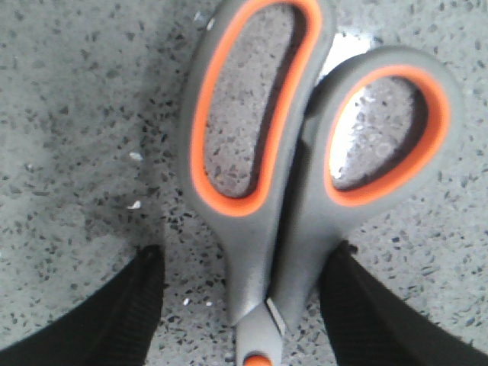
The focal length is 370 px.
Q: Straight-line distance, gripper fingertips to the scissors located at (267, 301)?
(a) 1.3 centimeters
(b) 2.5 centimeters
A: a
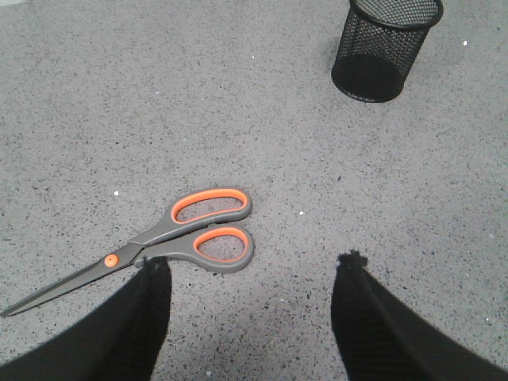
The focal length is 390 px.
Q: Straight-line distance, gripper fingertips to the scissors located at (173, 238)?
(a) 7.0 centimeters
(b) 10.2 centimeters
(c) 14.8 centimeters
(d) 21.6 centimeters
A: d
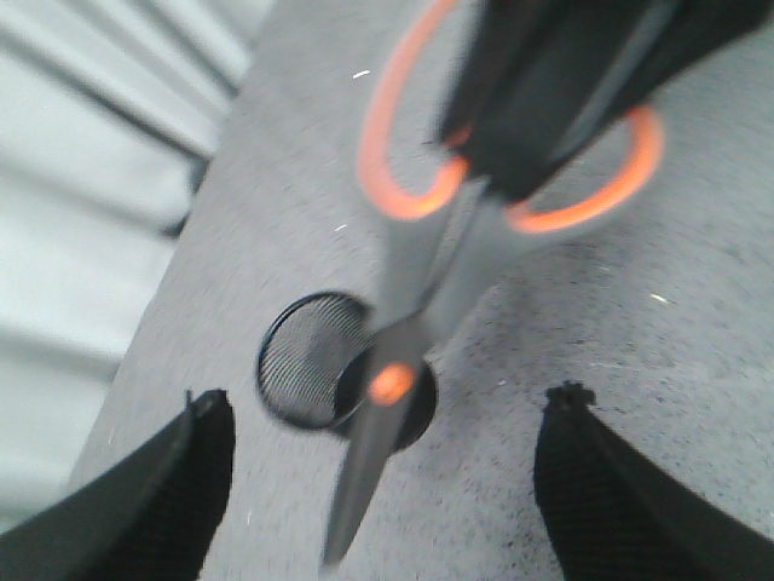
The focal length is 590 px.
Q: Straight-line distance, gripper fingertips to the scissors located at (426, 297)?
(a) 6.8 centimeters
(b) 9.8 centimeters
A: a
